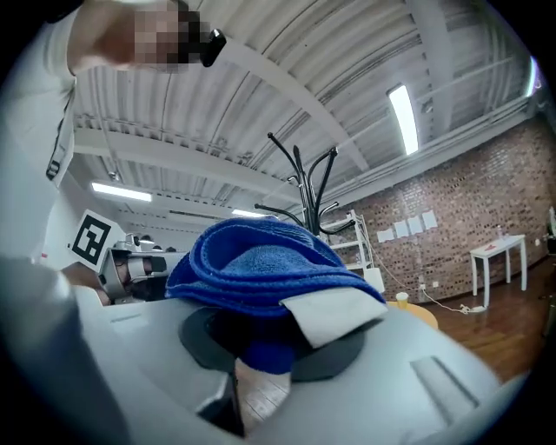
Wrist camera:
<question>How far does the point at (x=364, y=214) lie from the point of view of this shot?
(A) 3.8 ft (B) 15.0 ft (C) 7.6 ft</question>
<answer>(C)</answer>
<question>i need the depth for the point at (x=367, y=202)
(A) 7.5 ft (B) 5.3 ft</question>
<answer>(A)</answer>
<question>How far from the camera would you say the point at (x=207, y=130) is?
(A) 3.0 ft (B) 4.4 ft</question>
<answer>(B)</answer>
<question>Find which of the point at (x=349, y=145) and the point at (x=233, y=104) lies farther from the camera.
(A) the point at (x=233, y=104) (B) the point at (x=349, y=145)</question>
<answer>(B)</answer>
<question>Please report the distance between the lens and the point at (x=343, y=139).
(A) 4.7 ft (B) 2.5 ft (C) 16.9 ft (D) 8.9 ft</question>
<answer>(A)</answer>
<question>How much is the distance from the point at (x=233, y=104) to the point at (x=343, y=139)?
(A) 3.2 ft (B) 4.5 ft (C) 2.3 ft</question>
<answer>(B)</answer>
